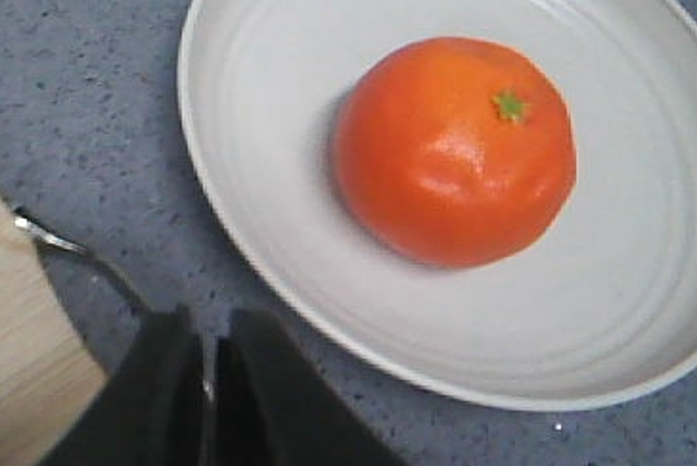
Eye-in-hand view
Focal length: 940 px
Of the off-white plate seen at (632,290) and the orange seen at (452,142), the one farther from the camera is the off-white plate.
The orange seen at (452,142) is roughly 7.0 centimetres across.
